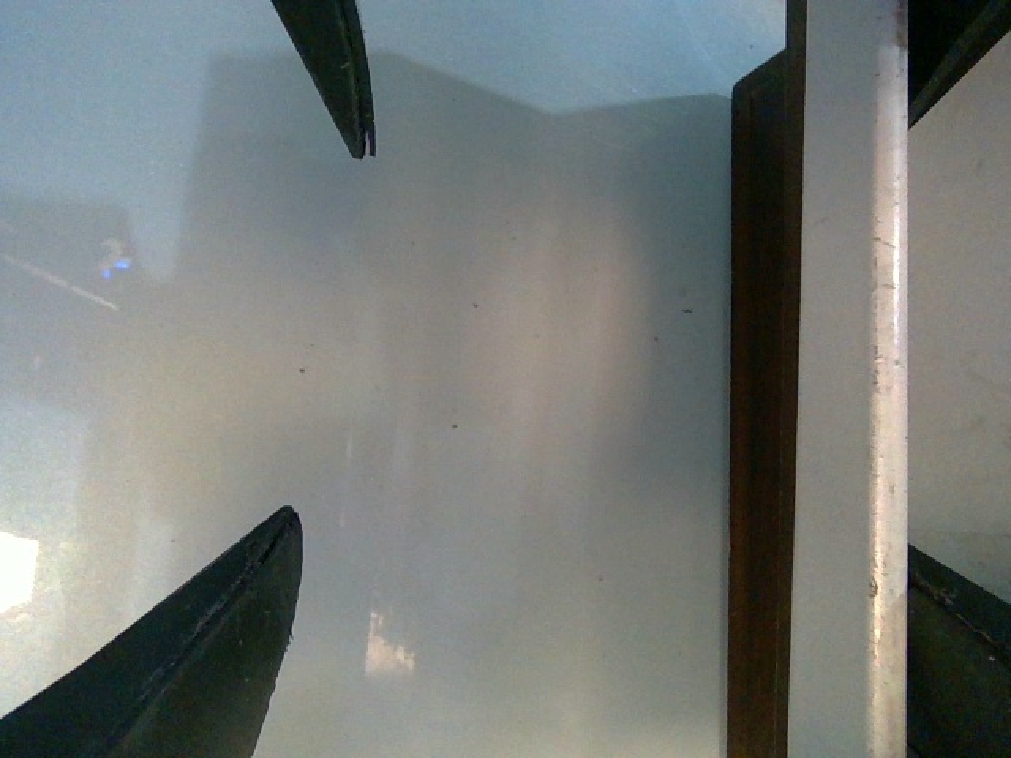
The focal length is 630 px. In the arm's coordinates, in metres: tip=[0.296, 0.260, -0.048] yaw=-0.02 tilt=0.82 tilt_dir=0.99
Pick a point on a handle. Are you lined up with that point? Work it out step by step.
Handle: at (845, 397)
Going straight down, the gripper lands at: (334, 498)
Error right in the picture ≈ 0.020 m
Error up in the picture ≈ 0.018 m
Picture right, in the arm's axes = (cos(yaw), sin(yaw)) = (cos(-0.02), sin(-0.02)) = (1.000, -0.020)
Picture up, in the arm's axes = (-sin(yaw), cos(yaw)) = (0.020, 1.000)
Move = error right · picture right + error up · picture up = 0.020 · (1.000, -0.020) + 0.018 · (0.020, 1.000) = (0.020, 0.018) m
Goal = tip + move = (0.296, 0.260) + (0.020, 0.018) = (0.316, 0.278) m
Distance to move = √(0.020² + 0.018²) = 0.027 m
Lined up (within 0.02 m)? 0.027 ≥ 0.02, so no
